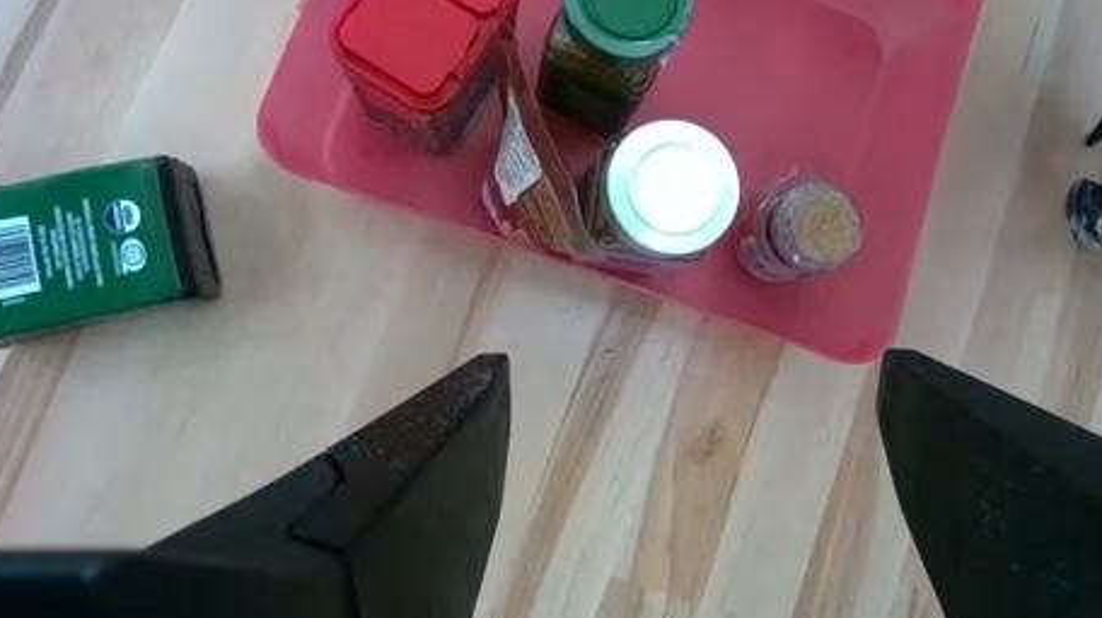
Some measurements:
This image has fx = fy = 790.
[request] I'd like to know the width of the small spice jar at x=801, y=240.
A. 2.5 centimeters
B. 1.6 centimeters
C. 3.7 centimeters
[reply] C. 3.7 centimeters
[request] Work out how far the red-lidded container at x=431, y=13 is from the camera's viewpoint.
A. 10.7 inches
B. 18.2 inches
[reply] A. 10.7 inches
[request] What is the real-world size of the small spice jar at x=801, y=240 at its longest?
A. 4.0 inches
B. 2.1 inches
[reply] B. 2.1 inches
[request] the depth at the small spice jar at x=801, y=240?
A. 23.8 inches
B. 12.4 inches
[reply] B. 12.4 inches
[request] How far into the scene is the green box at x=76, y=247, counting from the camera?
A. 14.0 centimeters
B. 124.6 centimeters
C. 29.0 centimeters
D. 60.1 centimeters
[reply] C. 29.0 centimeters
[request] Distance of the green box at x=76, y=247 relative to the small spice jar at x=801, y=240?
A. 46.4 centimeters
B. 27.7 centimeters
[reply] B. 27.7 centimeters
